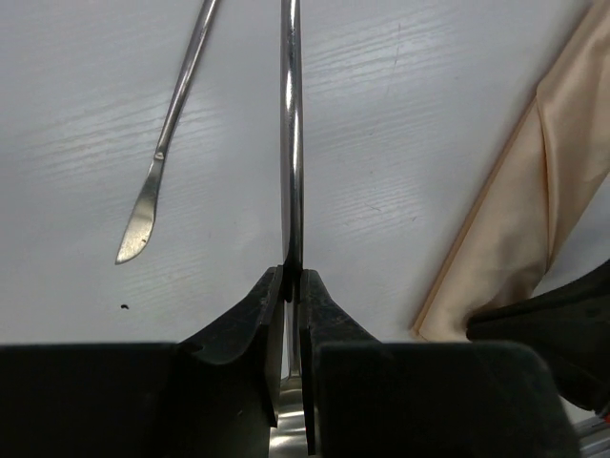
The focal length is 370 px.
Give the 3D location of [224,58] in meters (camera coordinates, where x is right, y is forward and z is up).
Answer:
(-0.049, 0.216, 0.102)

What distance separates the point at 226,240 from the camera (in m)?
0.251

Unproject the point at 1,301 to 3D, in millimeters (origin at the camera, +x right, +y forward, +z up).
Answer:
(-197, 238, -44)

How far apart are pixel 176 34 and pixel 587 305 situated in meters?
0.280

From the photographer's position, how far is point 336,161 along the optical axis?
24.8 centimetres

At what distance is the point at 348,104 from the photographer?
0.237 metres

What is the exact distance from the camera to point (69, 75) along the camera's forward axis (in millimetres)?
205

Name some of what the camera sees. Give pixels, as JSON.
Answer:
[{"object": "spoon", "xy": [291, 143]}]

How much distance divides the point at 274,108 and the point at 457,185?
141mm

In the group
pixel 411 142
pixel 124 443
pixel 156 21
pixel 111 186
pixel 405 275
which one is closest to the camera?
pixel 124 443

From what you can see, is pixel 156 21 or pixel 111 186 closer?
pixel 156 21

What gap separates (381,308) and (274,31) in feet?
0.678

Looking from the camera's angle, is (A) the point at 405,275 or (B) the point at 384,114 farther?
(A) the point at 405,275

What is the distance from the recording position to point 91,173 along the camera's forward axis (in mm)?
223

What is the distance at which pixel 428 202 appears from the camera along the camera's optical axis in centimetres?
27.0

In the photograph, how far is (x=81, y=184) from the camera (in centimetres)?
22.4

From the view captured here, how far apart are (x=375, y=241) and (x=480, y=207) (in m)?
0.081

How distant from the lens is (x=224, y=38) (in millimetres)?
213
